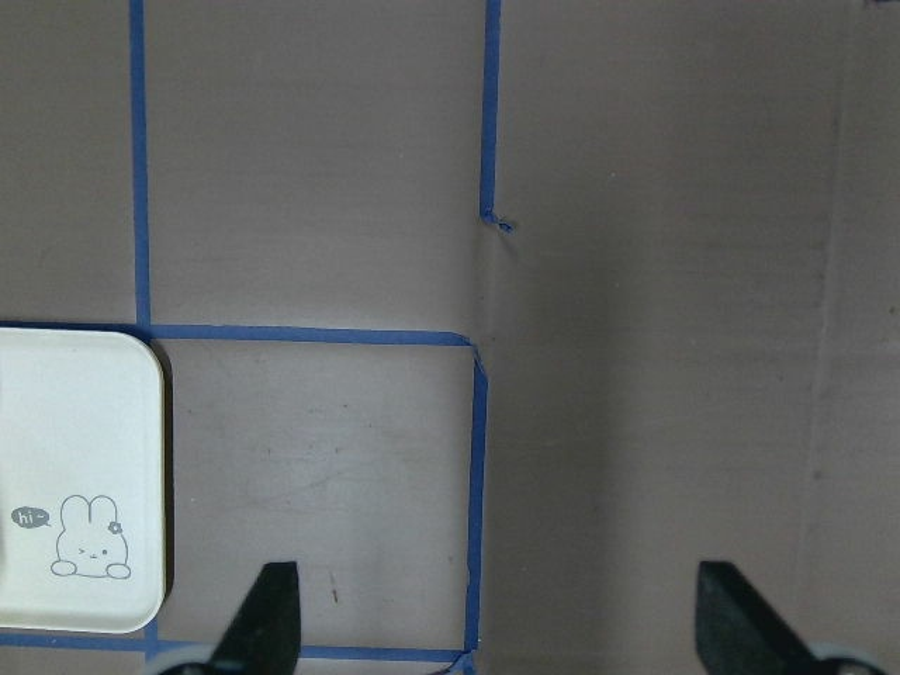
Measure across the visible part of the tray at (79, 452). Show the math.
Physical size ≈ 22.8 cm
Opposite edges: (83, 331), (83, 632)
Size in pixels = 632 − 331 = 301 px
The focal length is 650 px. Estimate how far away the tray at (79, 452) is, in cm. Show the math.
Distance = focal length × physical size / size in pixels = 650 × 22.8 / 301 = 49.2 cm
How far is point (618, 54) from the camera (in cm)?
44.0
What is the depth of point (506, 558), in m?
0.481
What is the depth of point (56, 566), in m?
0.483
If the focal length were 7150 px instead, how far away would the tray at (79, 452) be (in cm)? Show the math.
Distance = focal length × physical size / size in pixels = 7150 × 22.8 / 301 = 541.6 cm
